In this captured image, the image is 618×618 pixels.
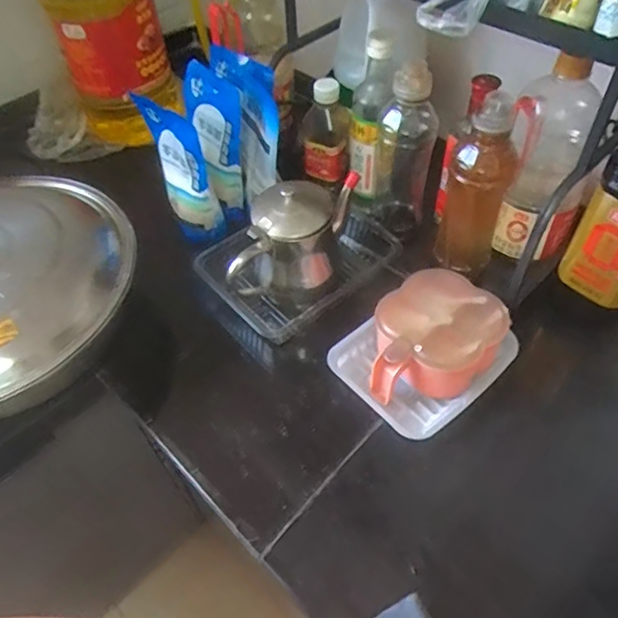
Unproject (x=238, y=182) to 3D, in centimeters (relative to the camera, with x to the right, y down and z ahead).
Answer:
(-9.6, -17.2, 75.0)

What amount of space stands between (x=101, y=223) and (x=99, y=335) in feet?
0.51

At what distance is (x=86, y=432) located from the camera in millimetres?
591

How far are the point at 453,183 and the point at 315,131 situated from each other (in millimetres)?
236

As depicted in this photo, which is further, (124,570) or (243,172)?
(243,172)

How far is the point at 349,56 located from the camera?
739mm

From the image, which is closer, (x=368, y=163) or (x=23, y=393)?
(x=23, y=393)

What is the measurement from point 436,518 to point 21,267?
48.3cm

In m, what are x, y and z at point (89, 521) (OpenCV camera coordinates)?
(-0.247, 0.240, 0.618)

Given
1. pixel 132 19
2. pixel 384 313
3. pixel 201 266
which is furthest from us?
pixel 132 19

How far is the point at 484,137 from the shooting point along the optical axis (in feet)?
1.80

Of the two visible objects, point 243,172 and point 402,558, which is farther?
point 243,172

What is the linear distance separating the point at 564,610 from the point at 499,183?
40.2 cm

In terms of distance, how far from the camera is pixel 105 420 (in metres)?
0.60

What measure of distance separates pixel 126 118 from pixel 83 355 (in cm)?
50.0

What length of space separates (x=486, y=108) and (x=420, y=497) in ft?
1.24

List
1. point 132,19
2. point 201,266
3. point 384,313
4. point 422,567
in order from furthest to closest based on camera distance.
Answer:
point 132,19, point 201,266, point 384,313, point 422,567

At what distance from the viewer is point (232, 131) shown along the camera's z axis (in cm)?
69.7

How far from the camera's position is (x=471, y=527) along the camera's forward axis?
49.9 centimetres

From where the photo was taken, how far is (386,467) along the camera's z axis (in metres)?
0.53

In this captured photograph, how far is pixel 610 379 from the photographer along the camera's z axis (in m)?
0.71

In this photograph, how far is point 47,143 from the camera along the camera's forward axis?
849 mm

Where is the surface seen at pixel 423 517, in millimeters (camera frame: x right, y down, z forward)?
(106, 193, 508)
